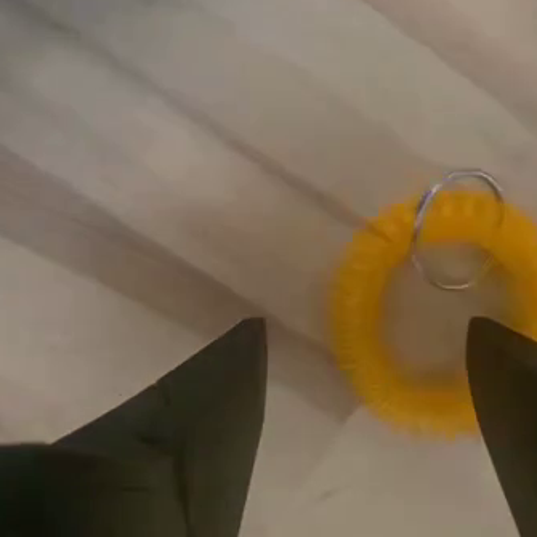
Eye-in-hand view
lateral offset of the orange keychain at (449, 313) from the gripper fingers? Right: 1.8 centimeters.
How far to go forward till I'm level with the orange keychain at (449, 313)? 1.0 centimeters.
